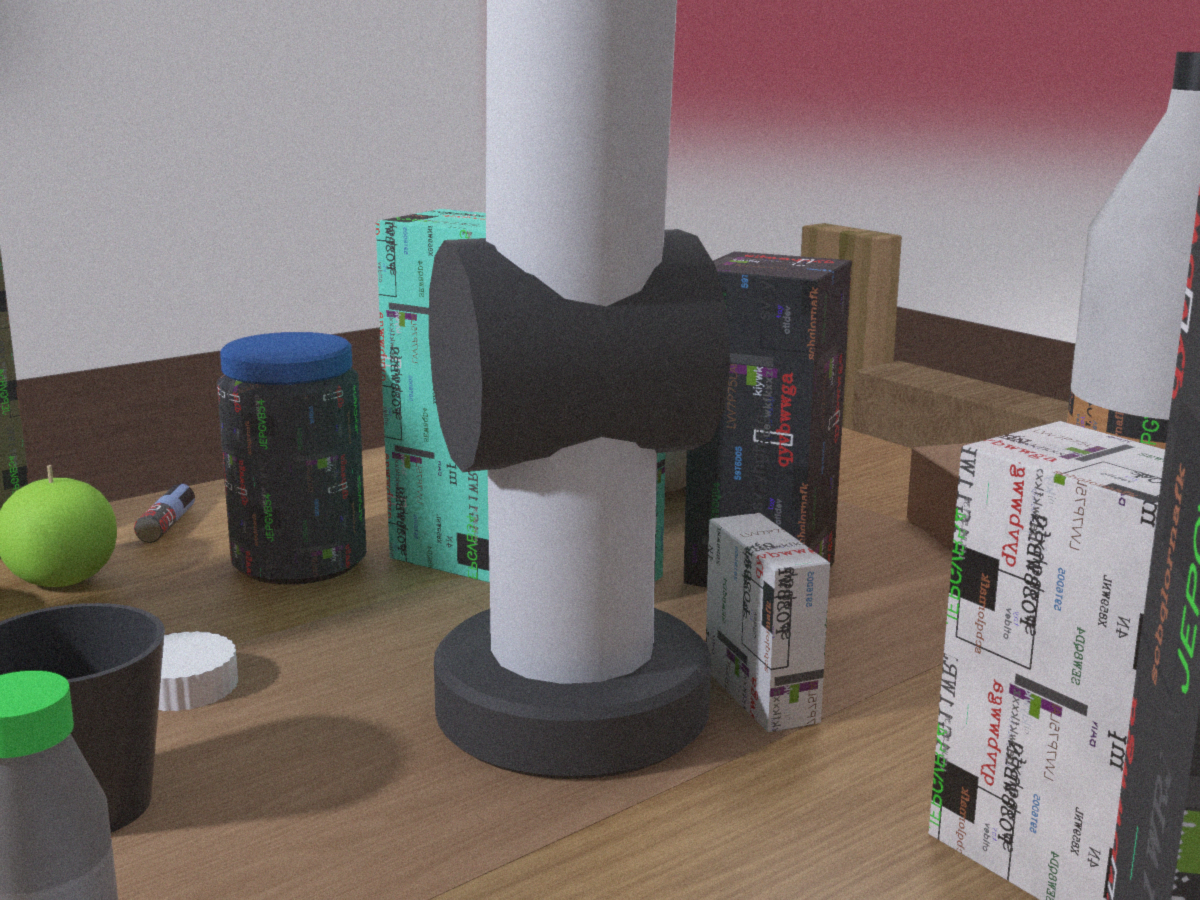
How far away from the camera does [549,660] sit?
25.18 inches

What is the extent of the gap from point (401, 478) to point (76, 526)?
188mm

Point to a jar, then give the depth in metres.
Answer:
(292, 456), 0.811 metres

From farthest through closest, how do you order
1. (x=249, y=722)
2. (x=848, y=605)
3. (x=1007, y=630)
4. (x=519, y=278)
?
(x=848, y=605) → (x=249, y=722) → (x=519, y=278) → (x=1007, y=630)

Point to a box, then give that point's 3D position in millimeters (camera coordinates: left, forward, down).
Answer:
(767, 620), at (-78, 657, 79)

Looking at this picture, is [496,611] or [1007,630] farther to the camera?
[496,611]

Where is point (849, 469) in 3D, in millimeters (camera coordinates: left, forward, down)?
(-187, 1057, 15)

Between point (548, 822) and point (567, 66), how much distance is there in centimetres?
31.0

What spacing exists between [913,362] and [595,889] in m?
4.913

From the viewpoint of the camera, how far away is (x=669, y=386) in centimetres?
60.1

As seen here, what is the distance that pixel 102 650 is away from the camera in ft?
2.035

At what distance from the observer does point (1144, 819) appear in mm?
335

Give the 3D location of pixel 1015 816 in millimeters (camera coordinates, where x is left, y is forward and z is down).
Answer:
(-161, 547, 142)

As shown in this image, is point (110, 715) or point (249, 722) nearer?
point (110, 715)

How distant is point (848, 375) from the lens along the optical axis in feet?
13.436

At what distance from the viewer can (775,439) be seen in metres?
0.793

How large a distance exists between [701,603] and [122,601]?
1.096ft

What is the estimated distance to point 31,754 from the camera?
41.2 centimetres

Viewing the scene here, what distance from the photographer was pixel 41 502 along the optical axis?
80.7 cm
